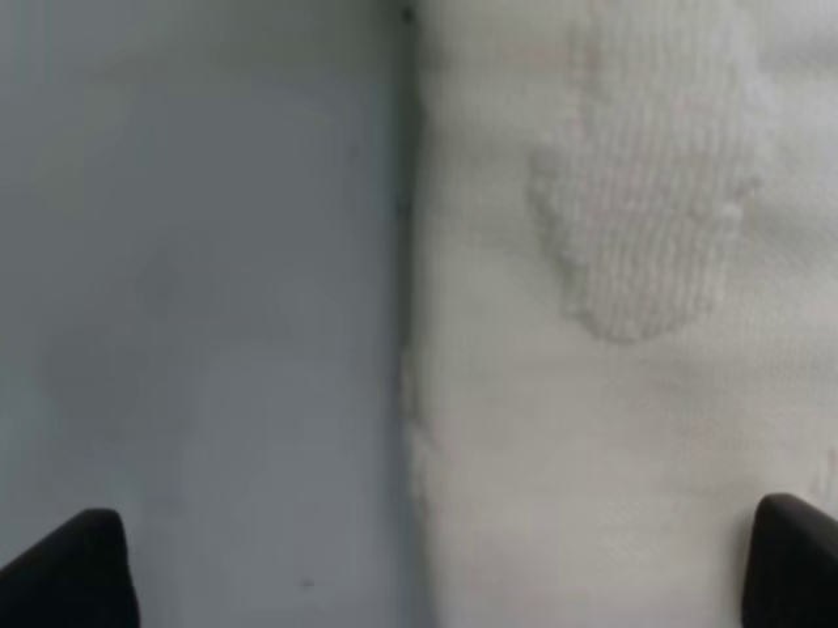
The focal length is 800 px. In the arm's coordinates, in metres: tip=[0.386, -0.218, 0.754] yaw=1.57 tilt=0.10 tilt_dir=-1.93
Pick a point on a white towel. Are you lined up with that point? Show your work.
White towel: at (626, 334)
Going straight down, the gripper lands at: (439, 494)
Error right in the image ≈ 0.027 m
Error up in the image ≈ 0.025 m
Image right, in the arm's axes = (cos(yaw), sin(yaw)) = (cos(1.57), sin(1.57)) = (0.001, 1.000)
Image up, in the arm's axes = (-sin(yaw), cos(yaw)) = (-1.000, 0.001)
Move = error right × image right + error up × image up = 0.027 × (0.001, 1.000) + 0.025 × (-1.000, 0.001) = (-0.025, 0.027) m
New position = tip + move = (0.386, -0.218) + (-0.025, 0.027) = (0.361, -0.191) m
Distance to move = √((-0.025)² + 0.027²) = 0.037 m
Lined up (within 0.02 m)? 0.037 ≥ 0.02, so no
